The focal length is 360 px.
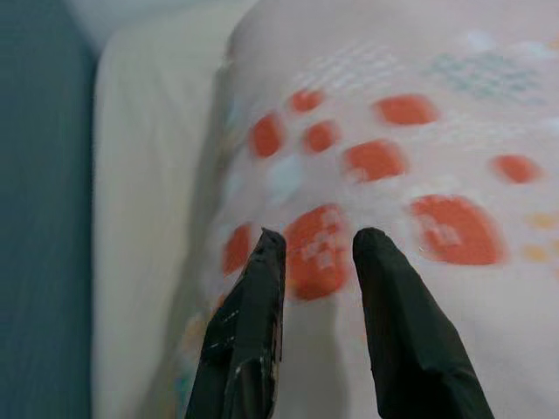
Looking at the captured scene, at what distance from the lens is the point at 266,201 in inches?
7.76

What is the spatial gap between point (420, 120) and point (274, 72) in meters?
0.12

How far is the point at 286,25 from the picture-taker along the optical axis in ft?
1.03

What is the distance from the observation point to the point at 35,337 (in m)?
0.27

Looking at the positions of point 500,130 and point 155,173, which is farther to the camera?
point 155,173

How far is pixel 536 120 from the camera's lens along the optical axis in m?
0.19

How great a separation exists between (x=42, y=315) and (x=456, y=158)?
12.43 inches

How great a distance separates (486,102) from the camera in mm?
195

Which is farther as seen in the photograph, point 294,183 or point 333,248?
point 294,183

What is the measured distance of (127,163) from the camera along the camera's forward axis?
45.1 cm

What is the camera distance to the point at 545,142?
0.18 meters

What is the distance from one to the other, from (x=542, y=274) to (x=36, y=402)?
312mm

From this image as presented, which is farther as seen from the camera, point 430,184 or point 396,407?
point 430,184

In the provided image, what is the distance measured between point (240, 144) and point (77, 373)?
0.793 feet

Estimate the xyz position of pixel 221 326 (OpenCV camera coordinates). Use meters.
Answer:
(-0.012, 0.023, 0.070)

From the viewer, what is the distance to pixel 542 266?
135 millimetres

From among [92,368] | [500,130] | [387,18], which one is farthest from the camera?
[92,368]

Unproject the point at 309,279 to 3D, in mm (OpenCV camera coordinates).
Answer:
(12, 30, 152)

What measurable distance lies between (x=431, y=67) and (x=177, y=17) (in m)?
0.72

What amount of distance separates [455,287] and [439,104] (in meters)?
0.11

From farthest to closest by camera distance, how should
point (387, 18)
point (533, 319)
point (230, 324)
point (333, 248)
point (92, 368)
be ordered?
point (92, 368)
point (387, 18)
point (333, 248)
point (533, 319)
point (230, 324)

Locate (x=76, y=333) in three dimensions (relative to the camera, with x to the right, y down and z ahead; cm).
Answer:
(-18.4, 11.1, 32.1)

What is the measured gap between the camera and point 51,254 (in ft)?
1.06
